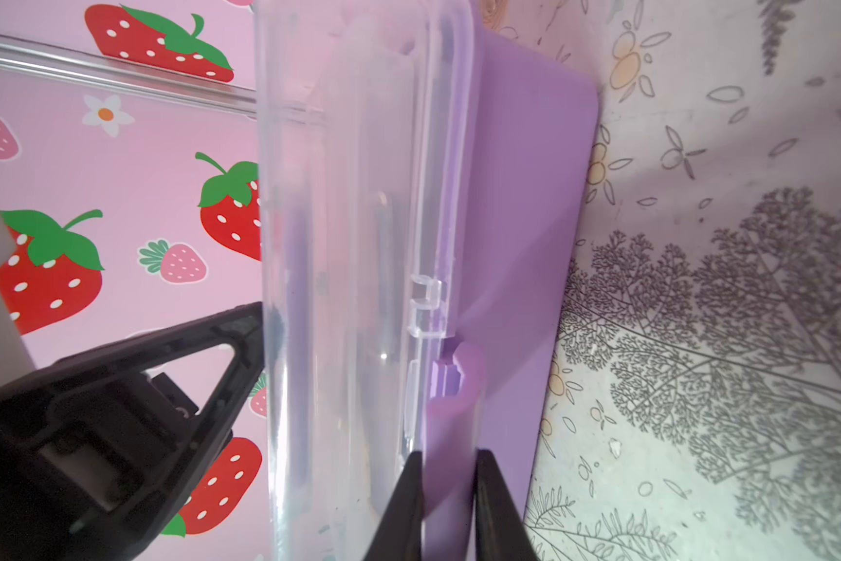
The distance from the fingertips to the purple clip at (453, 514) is 18mm.
